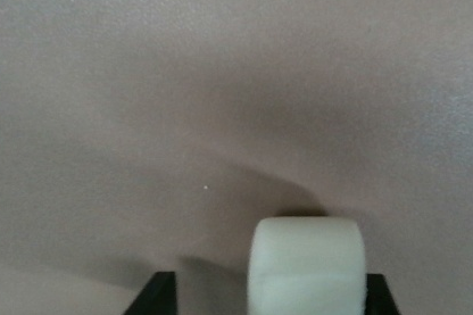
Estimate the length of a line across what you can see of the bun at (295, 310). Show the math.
Physical size ≈ 3.5 cm
Opposite edges: (248, 310), (363, 310)
Apparent size = 363 - 248 = 115 px
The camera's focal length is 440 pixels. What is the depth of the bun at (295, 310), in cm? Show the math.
Distance = focal length × physical size / apparent size = 440 × 3.5 / 115 = 13.4 cm
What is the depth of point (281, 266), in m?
0.13
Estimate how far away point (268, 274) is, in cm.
13.3
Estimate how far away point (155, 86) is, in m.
0.15
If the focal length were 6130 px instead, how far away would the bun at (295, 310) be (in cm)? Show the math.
Distance = focal length × physical size / apparent size = 6130 × 3.5 / 115 = 186.6 cm
